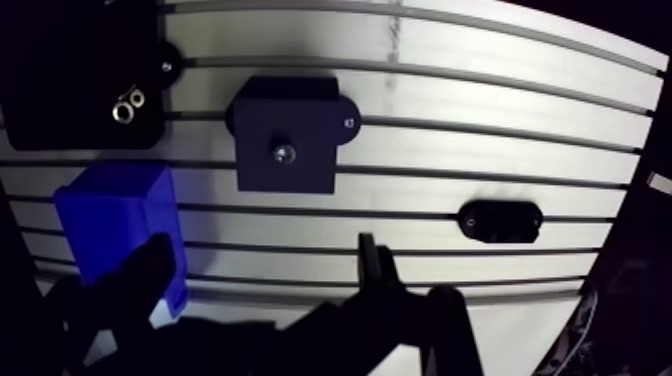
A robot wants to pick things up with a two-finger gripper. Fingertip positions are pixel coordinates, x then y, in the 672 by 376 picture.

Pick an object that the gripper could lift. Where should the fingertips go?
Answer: [[230, 135], [346, 138]]

